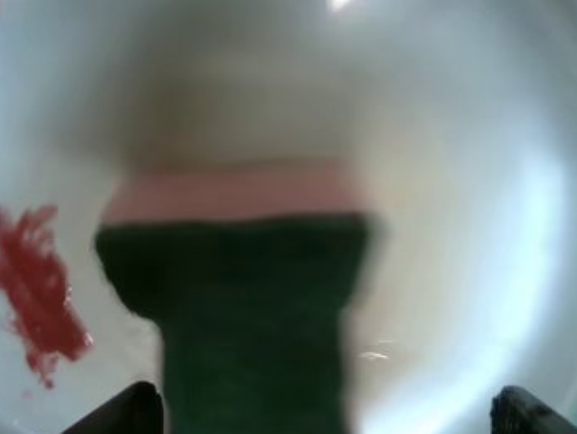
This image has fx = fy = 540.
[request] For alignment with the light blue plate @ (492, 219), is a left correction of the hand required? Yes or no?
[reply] No
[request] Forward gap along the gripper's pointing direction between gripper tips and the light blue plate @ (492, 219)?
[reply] 5.4 cm
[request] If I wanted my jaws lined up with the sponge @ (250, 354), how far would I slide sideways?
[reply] 1.4 cm left
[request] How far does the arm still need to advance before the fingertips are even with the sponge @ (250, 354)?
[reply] 1.4 cm
